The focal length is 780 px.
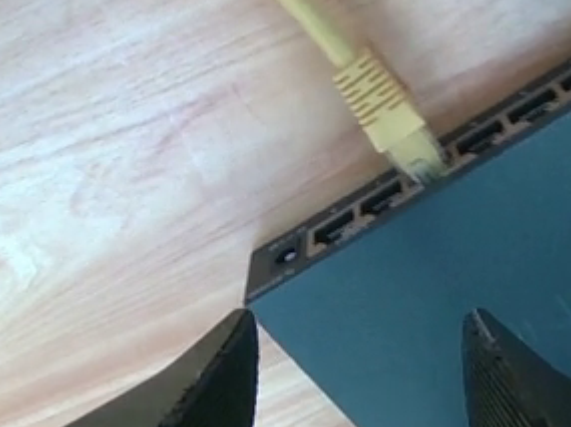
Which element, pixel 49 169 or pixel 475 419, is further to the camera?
pixel 49 169

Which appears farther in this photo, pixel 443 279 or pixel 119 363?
pixel 119 363

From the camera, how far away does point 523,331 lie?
199mm

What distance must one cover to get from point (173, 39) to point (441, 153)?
0.070 metres

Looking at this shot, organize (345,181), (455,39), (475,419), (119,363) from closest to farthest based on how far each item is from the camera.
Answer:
(475,419), (455,39), (345,181), (119,363)

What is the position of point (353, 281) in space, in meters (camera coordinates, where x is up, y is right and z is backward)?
(-0.017, 0.017, -0.194)

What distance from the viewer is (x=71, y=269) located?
0.741 feet

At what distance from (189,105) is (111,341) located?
3.18 inches

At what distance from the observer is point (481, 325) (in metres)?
0.133

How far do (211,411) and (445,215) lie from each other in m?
0.096

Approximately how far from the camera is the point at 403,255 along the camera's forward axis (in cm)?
18.9

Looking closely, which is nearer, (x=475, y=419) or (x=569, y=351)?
(x=475, y=419)

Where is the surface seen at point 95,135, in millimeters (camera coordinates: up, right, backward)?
(20, -48, -205)

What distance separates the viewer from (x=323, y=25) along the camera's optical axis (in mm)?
176

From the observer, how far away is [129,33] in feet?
0.627

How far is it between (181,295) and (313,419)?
0.203 ft

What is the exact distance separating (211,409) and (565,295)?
12.0cm

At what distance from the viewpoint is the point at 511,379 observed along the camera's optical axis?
0.103 meters

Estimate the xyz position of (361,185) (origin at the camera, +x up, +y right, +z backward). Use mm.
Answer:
(8, 21, -208)

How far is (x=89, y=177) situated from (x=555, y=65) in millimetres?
124

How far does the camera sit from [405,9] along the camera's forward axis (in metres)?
0.185

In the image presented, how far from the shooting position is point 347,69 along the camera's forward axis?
17.7cm

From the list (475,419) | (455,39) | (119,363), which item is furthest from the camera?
(119,363)
